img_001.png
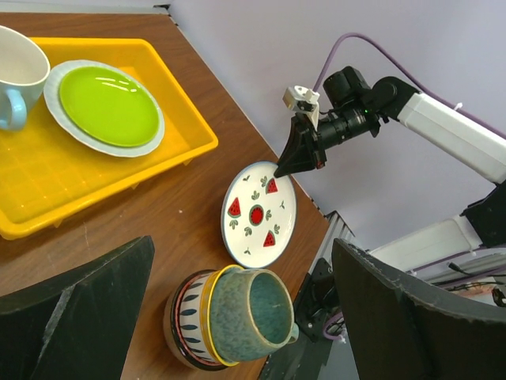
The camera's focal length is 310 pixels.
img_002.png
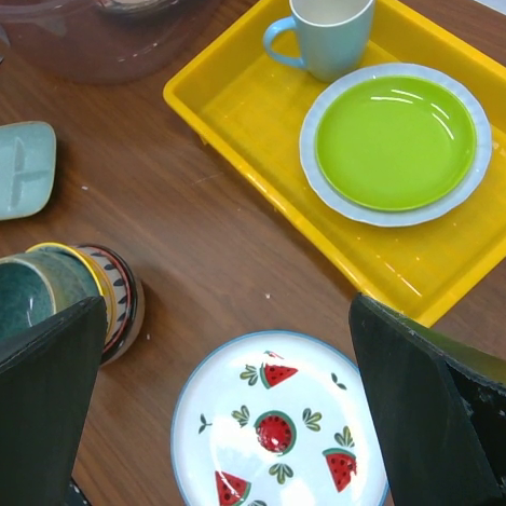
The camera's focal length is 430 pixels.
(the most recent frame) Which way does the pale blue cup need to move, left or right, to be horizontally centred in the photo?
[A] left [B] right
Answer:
[A]
